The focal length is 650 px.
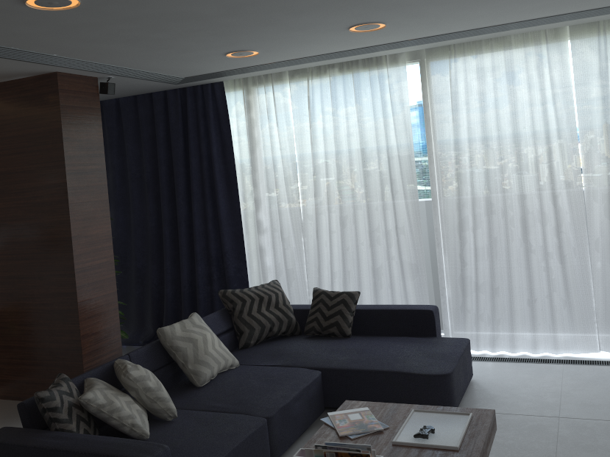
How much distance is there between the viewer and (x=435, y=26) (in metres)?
4.44

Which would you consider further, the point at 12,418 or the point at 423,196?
the point at 423,196

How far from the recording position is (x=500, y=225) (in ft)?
17.4

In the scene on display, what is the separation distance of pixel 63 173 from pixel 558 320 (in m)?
4.00

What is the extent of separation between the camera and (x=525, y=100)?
16.8 feet

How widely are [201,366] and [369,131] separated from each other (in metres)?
2.59

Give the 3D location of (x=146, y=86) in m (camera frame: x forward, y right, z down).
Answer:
(5.96, -1.48, -1.33)

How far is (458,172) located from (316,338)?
5.78ft

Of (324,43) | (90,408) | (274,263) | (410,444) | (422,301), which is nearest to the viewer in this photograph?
(410,444)

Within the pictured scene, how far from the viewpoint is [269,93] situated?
5.98 meters

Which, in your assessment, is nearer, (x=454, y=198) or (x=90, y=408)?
(x=90, y=408)

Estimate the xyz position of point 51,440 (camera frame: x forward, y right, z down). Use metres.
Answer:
(3.05, -1.16, 0.96)

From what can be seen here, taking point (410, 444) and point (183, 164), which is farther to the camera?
point (183, 164)

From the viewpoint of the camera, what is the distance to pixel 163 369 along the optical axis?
4284mm

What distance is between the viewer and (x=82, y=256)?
503 cm

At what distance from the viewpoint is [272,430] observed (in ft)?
12.3

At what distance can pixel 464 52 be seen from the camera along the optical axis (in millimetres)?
5224

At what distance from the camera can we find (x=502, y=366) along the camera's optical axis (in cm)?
512

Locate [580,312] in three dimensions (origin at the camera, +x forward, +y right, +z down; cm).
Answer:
(516, 214, 65)

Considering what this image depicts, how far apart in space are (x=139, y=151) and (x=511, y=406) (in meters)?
4.25

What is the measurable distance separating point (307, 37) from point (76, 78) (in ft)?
6.30

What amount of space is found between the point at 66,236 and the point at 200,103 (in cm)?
198

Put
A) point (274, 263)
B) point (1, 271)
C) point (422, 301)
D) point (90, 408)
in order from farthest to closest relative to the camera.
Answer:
point (274, 263), point (422, 301), point (1, 271), point (90, 408)
